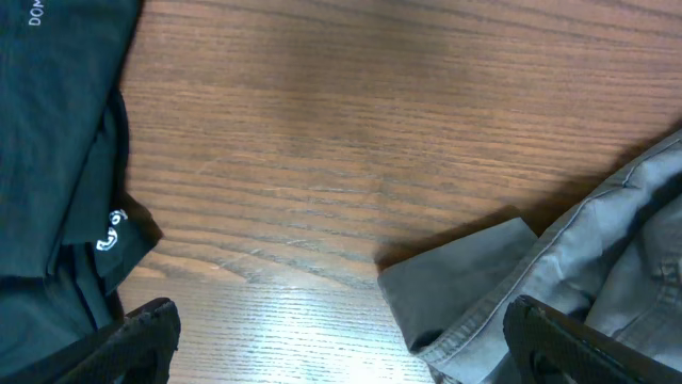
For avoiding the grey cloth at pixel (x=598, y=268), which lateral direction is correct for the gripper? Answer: left
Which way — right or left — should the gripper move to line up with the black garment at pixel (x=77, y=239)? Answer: left
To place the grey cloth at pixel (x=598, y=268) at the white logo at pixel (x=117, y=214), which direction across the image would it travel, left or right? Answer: left
